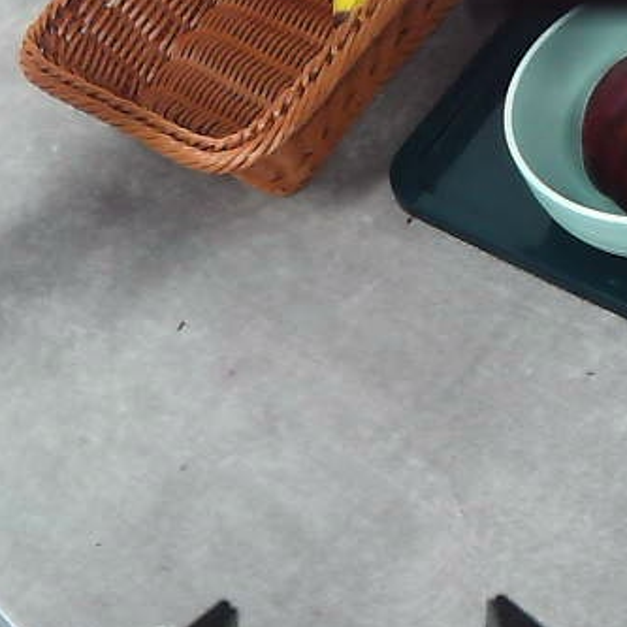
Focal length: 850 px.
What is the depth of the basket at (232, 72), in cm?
42.9
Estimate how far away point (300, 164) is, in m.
0.406
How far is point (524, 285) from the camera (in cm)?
36.2
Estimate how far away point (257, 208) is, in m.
0.429
